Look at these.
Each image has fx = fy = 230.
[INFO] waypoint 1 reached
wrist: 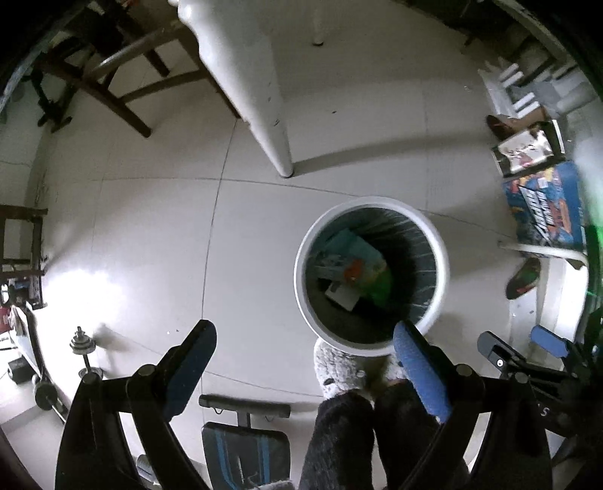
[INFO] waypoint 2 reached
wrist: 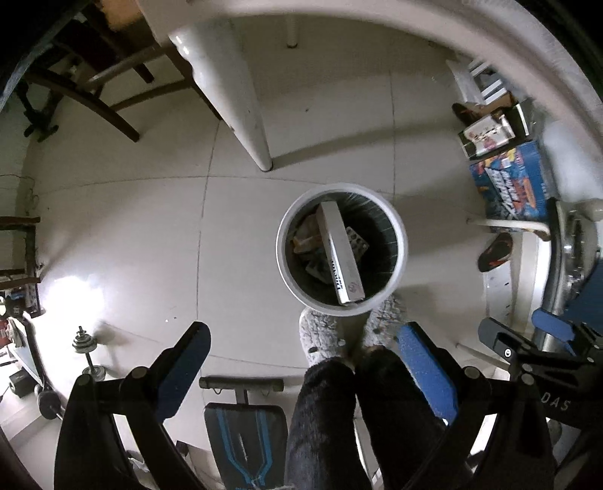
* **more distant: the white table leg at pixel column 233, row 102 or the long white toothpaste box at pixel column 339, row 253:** long white toothpaste box
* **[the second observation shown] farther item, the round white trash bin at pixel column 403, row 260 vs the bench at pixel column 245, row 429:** bench
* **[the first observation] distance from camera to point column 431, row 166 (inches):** 22.3
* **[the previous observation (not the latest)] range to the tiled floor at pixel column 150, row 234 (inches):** 24.0
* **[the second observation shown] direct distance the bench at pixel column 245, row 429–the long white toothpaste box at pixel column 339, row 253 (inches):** 25.9
